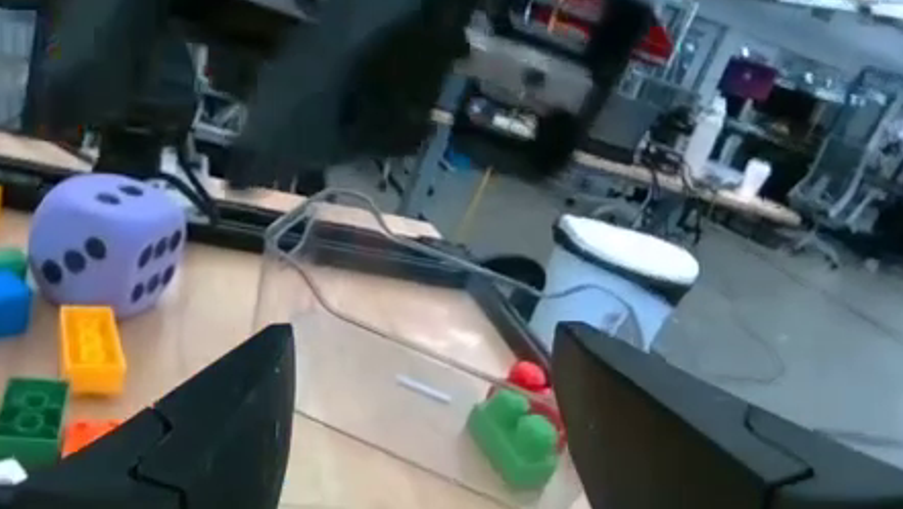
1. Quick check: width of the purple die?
10 centimetres
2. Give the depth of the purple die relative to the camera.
43 centimetres
